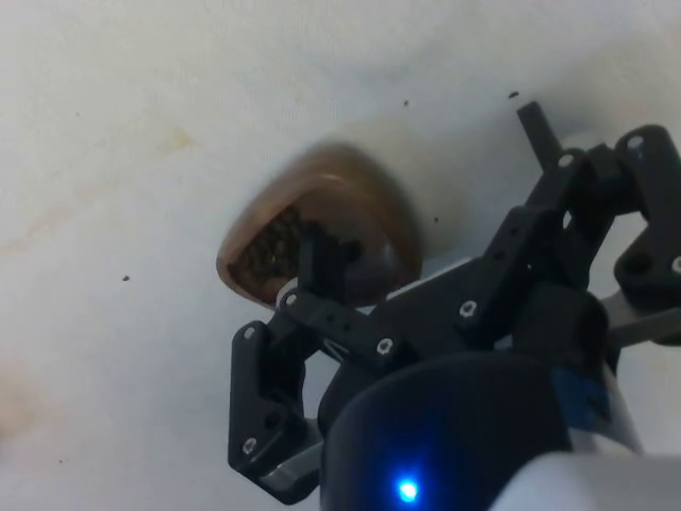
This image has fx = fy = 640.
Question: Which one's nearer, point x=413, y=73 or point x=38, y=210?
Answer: point x=413, y=73

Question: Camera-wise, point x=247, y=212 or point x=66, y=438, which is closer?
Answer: point x=247, y=212

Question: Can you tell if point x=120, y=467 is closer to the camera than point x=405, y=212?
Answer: nope

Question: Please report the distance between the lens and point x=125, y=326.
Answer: 14.3 inches

